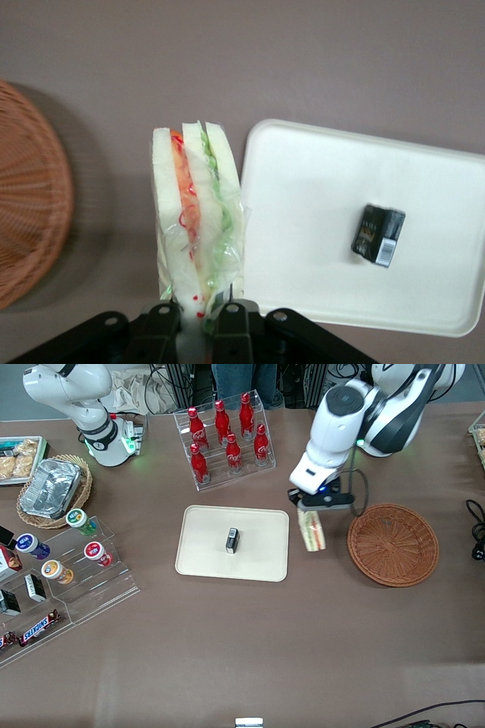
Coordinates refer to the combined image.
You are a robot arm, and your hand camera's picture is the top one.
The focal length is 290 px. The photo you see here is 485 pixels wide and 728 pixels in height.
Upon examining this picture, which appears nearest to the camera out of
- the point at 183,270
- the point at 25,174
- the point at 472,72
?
the point at 183,270

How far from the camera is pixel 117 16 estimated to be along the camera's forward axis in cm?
37.0

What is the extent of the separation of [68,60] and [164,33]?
4.94 inches

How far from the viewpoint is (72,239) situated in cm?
38.3

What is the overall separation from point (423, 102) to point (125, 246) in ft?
1.49

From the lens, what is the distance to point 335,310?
419 millimetres

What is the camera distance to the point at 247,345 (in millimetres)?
87

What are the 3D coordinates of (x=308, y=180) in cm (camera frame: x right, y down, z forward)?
(8.8, -0.8, 40.1)

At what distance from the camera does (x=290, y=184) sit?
39.9cm

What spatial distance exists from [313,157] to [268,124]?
7.6cm

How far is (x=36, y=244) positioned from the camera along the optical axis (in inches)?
14.35

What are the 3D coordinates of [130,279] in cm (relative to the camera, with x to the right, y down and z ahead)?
(-15.3, 12.6, 39.4)

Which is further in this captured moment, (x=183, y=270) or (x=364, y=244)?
(x=364, y=244)

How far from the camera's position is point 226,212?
0.506 feet

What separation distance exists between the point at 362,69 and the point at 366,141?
0.319 ft

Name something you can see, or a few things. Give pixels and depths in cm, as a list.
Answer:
- tray (317, 196): 40.4 cm
- basket (30, 204): 36.3 cm
- sandwich (196, 220): 14.7 cm

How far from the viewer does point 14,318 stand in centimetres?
38.4

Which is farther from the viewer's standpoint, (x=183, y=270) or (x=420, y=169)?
(x=420, y=169)
